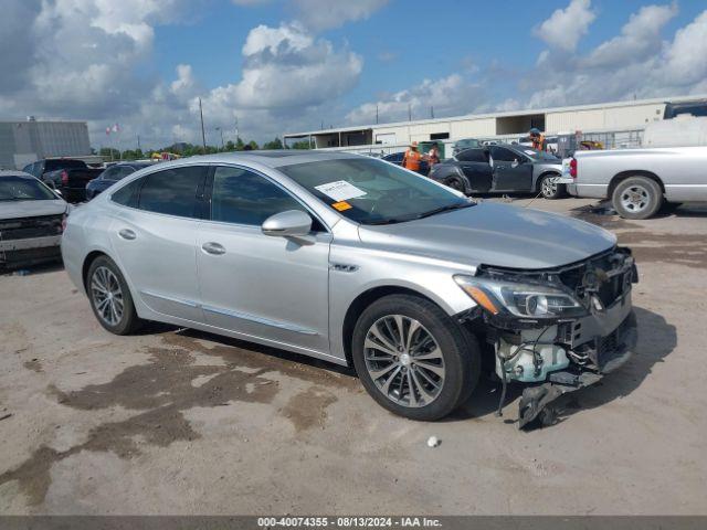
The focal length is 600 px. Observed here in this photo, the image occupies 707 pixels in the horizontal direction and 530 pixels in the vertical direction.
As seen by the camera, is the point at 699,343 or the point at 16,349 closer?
the point at 699,343

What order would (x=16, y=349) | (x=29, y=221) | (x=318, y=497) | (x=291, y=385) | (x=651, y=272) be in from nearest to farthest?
1. (x=318, y=497)
2. (x=291, y=385)
3. (x=16, y=349)
4. (x=651, y=272)
5. (x=29, y=221)

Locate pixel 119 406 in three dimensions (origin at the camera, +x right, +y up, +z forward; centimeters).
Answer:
(-161, -98, 417)

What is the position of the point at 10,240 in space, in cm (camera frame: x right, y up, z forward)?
(-502, 36, 884)

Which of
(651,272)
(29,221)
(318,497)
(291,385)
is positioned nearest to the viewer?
(318,497)

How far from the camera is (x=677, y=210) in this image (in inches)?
465

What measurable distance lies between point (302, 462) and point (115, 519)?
975 millimetres

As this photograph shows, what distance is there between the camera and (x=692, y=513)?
2711 mm

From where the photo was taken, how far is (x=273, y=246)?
4.16 meters

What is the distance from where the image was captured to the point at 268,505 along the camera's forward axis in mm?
2979

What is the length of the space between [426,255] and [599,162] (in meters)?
8.67

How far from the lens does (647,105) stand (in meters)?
44.5

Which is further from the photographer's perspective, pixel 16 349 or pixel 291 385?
pixel 16 349

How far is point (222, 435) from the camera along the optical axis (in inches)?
145

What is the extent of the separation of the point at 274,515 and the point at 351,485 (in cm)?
43

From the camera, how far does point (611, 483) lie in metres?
2.98

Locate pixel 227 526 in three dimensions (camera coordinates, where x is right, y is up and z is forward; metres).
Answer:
(-0.60, -1.23, 2.84)

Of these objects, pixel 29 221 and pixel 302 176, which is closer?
pixel 302 176

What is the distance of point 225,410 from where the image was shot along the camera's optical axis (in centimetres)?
402

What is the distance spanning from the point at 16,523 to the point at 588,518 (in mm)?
2712

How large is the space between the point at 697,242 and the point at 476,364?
675 cm

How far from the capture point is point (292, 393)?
420 centimetres

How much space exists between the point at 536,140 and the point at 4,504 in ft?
60.4
